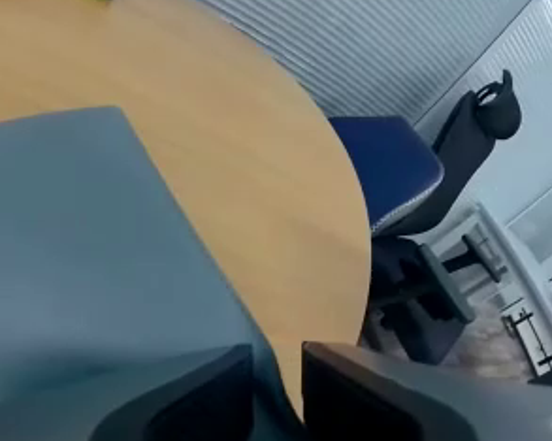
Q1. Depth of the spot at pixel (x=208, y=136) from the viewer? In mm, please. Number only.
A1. 233

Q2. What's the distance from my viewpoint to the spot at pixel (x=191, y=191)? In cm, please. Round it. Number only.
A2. 18

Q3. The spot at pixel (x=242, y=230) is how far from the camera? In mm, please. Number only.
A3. 184

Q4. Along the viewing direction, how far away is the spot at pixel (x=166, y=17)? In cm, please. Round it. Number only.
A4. 38

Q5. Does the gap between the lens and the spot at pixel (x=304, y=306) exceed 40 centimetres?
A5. No.

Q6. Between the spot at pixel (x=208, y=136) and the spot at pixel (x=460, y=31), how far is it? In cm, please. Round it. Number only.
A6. 98

